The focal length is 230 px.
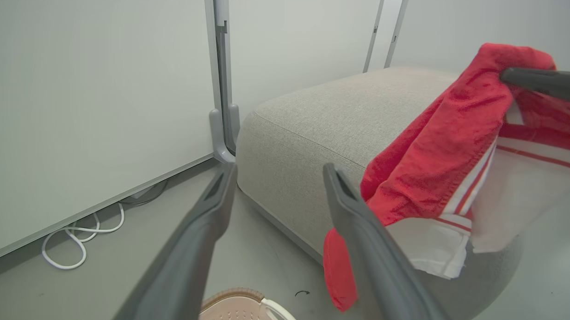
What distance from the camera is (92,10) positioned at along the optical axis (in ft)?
1.402

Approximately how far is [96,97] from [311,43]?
799mm

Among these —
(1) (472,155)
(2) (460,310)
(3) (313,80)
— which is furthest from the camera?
(3) (313,80)

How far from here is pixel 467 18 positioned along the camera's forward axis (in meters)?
1.013

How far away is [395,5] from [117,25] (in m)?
1.320

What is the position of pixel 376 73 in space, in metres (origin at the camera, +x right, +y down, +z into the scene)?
(0.341, -0.321, 0.822)

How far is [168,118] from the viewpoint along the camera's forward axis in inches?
25.55

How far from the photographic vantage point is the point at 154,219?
2.188 feet

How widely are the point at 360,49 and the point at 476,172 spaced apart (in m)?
1.343

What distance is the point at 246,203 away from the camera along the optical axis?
741 mm

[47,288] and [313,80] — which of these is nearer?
[47,288]

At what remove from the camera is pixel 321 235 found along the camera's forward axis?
0.442 metres

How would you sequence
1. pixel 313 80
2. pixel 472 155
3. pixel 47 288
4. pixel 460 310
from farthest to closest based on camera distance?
pixel 313 80 > pixel 47 288 > pixel 460 310 > pixel 472 155

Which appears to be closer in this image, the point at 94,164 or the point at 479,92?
the point at 479,92

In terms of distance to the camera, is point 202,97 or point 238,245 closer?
point 238,245

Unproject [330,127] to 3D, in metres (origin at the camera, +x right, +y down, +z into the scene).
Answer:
(0.088, -0.063, 0.430)

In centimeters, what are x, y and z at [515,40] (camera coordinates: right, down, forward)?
(102.9, -53.5, 92.7)

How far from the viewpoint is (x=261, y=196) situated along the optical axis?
1.816 feet

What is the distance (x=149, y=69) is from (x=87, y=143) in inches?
9.07

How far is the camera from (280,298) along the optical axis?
1.662 feet

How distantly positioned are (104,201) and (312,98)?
617mm

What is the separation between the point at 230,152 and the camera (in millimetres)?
892

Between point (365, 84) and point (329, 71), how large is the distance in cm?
57.4
